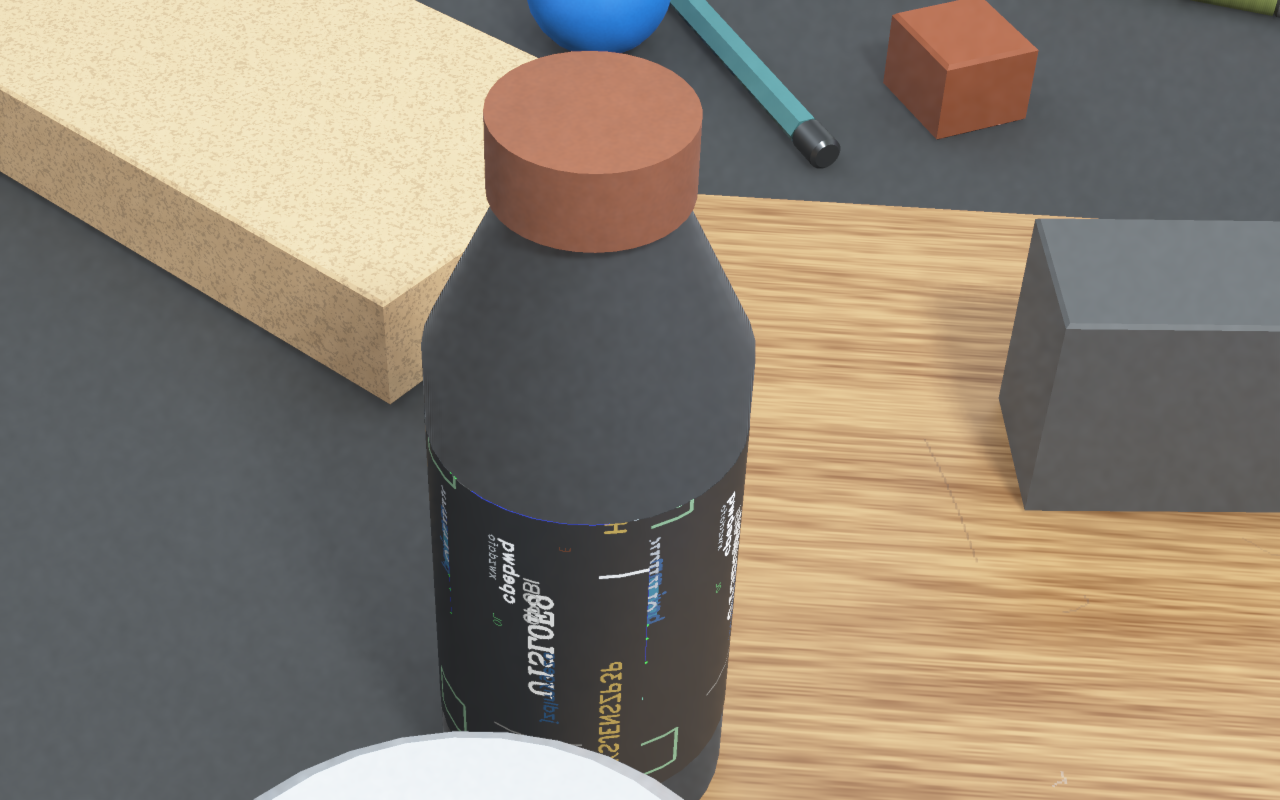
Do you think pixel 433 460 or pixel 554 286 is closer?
pixel 554 286

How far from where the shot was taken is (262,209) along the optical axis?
1.408 feet

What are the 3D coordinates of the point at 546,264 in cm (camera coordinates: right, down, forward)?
(-1.3, -1.9, 27.1)

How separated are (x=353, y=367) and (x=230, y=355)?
0.106 ft

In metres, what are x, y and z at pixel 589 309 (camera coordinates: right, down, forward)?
(-0.007, -0.012, 0.272)

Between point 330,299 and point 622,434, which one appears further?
point 330,299

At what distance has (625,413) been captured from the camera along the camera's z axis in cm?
27.7

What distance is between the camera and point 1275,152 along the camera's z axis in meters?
0.512

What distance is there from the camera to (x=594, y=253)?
269 millimetres

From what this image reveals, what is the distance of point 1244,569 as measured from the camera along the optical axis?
1.303 ft

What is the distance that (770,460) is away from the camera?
0.417 metres

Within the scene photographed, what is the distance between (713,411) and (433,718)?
0.111 metres

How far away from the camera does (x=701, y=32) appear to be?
537 millimetres

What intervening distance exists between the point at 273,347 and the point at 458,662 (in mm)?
141

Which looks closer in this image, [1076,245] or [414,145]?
[1076,245]

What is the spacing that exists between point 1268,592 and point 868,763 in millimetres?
95

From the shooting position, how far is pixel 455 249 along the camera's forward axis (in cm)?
42.1
